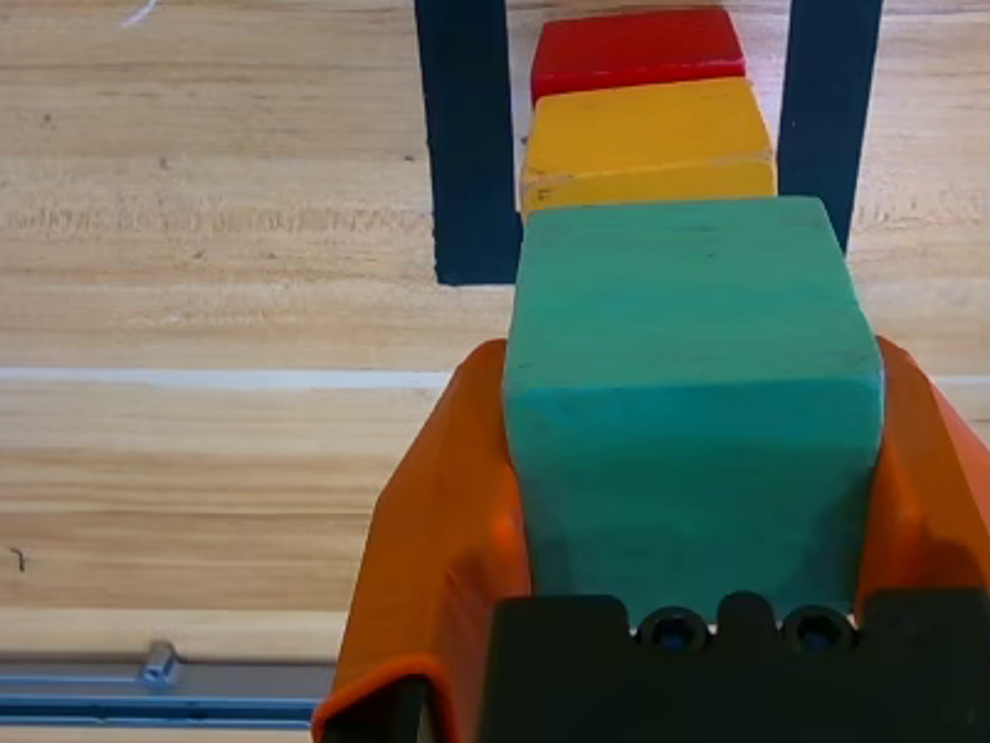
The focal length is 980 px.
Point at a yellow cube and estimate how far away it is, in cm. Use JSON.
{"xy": [675, 141], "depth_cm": 15.4}
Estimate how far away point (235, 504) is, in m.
0.284
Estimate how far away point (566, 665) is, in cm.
7.4
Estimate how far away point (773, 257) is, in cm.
12.2
